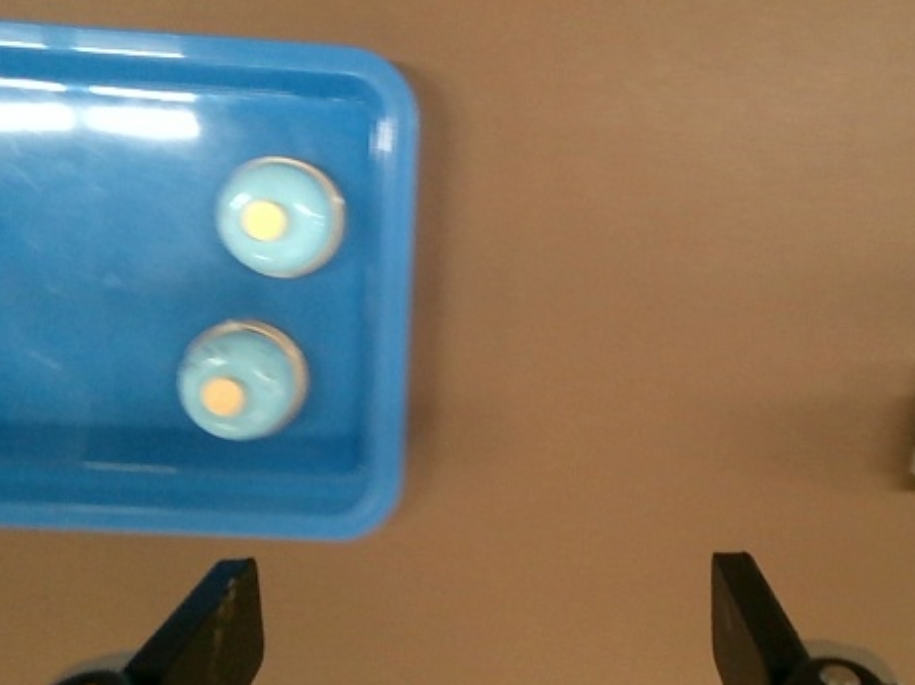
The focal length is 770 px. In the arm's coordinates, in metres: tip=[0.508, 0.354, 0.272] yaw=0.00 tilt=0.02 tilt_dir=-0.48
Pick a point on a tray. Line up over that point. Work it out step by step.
Tray: at (82, 149)
Where the gripper would land: (505, 335)
Offset right in the image ≈ -0.224 m
Offset up in the image ≈ 0.107 m
Image right, in the arm's axes = (cos(yaw), sin(yaw)) = (cos(0.00), sin(0.00)) = (1.000, 0.000)
Image up, in the arm's axes = (-sin(yaw), cos(yaw)) = (0.000, 1.000)
Move = offset right * image right + offset up * image up = -0.224 * (1.000, 0.000) + 0.107 * (0.000, 1.000) = (-0.224, 0.107) m
Target = tip + move = (0.508, 0.354) + (-0.224, 0.107) = (0.284, 0.461) m
Length of the move = sqrt((-0.224)^2 + 0.107^2) = 0.248 m
Already lined up (within 0.02 m)? 0.248 >= 0.02, so no
